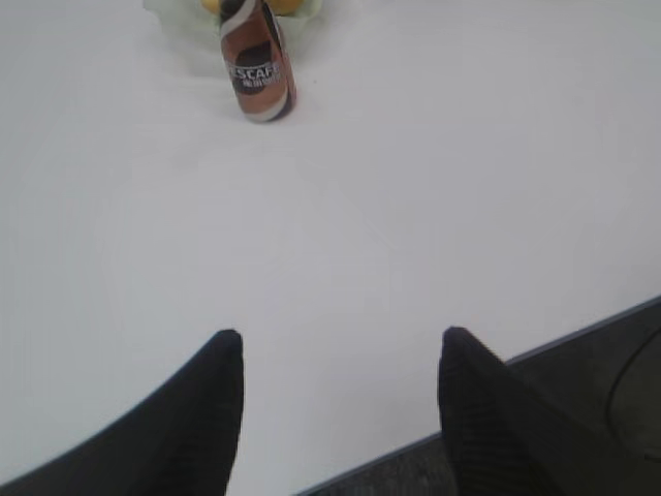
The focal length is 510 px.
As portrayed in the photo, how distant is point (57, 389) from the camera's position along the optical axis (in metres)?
0.368

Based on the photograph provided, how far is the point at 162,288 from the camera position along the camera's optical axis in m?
0.406

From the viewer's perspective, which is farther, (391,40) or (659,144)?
(391,40)

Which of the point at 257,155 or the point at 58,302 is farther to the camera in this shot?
the point at 257,155

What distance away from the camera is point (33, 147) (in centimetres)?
51.6

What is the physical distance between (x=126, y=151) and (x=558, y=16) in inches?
18.36

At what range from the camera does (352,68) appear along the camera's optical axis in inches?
20.94

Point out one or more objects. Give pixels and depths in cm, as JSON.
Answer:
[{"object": "upright coffee", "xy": [258, 62], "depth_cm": 44.2}]

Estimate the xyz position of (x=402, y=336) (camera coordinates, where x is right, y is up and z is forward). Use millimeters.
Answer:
(51, -75, 363)

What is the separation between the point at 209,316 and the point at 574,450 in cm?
34.3

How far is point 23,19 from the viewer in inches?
25.73

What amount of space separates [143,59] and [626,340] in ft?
1.786

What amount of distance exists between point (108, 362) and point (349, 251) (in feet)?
0.647

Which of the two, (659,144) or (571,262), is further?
(659,144)

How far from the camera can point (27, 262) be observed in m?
0.435

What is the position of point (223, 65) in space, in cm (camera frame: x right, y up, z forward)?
(-11.7, 18.1, 55.7)

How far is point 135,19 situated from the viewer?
0.625 meters

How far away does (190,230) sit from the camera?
0.436m
